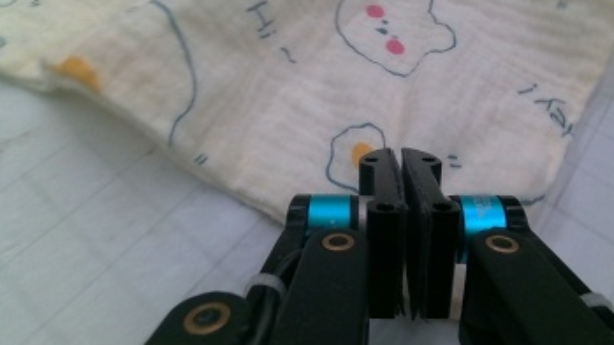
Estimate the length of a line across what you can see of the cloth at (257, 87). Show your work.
Real size ≈ 21.8 cm
Edge pixels: (32, 87), (593, 87)
Size in pixels = 593 − 32 = 561 px
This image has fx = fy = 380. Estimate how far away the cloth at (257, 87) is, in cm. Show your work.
Distance = focal length × real size / size in pixels = 380 × 21.8 / 561 = 14.8 cm
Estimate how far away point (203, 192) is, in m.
0.124
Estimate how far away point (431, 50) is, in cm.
15.7
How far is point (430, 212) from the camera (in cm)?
7.6
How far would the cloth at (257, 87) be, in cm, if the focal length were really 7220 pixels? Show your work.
Distance = focal length × real size / size in pixels = 7220 × 21.8 / 561 = 280.6 cm
